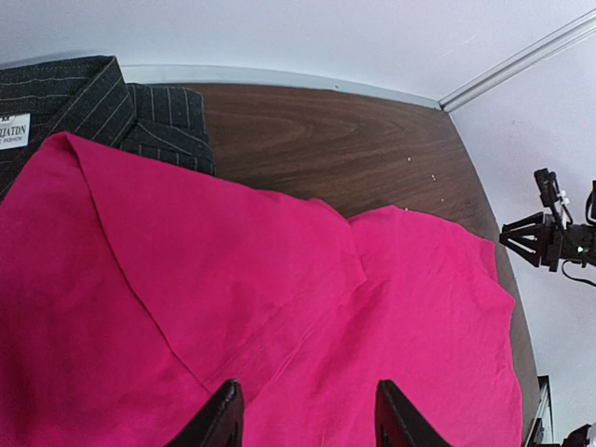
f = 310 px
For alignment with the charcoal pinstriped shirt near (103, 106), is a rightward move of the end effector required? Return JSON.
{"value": false}
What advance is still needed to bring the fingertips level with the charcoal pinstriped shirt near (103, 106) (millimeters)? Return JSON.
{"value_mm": 92}
